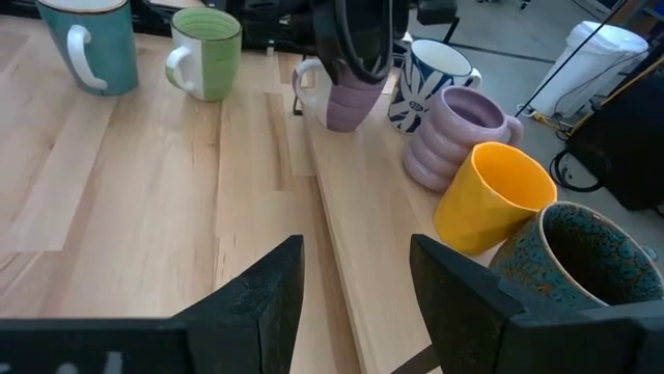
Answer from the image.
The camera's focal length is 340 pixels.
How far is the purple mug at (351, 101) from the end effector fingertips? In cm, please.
31.7
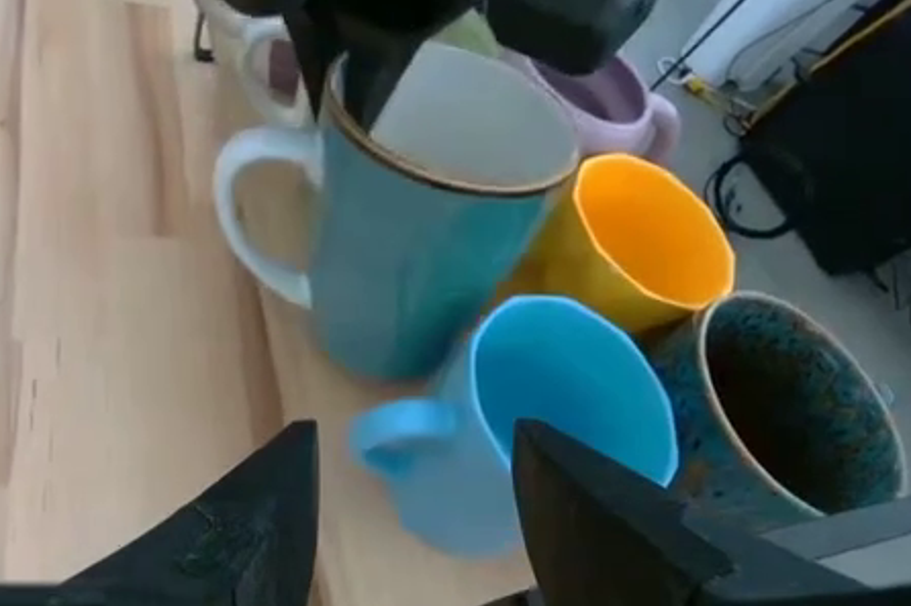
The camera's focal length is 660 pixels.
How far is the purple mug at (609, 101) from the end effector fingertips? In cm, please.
30.0
